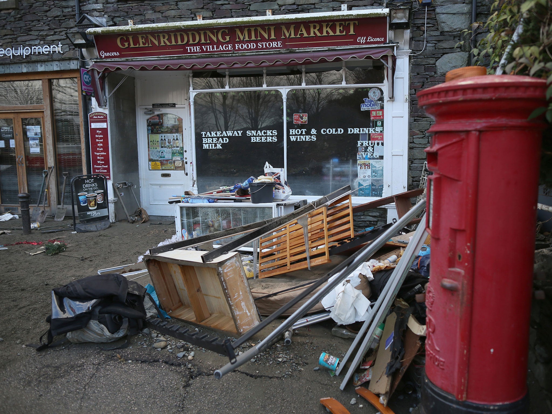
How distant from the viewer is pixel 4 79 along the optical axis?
9.38 metres

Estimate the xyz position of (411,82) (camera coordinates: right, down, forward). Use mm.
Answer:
(2340, -2140, 6980)

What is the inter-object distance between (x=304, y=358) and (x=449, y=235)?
1.87 metres

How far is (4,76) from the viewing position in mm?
9320

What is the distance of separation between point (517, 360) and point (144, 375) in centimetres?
247

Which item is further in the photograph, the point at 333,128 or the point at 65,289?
the point at 333,128

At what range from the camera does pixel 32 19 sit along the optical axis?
28.9 feet

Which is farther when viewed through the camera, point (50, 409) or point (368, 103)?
point (368, 103)

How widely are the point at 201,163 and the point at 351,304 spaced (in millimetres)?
5419

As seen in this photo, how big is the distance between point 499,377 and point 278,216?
4142 mm

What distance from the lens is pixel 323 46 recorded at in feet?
23.3

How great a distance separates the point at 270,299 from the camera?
3754 millimetres

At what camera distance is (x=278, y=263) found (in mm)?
4352

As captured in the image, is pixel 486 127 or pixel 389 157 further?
pixel 389 157

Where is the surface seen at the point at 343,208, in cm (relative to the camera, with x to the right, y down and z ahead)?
(75, 2, 448)

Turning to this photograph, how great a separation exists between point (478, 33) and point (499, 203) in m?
6.23

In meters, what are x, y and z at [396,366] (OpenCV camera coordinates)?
(0.74, 0.99, 2.50)

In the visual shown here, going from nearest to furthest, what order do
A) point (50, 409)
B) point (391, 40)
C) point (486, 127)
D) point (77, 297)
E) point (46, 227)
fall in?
point (486, 127), point (50, 409), point (77, 297), point (391, 40), point (46, 227)

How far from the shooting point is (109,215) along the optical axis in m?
8.55

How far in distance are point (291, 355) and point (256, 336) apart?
1.46 feet

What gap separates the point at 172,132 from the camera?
885cm

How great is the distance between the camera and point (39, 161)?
959 centimetres

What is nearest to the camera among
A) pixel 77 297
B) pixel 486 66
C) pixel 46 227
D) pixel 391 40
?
pixel 77 297
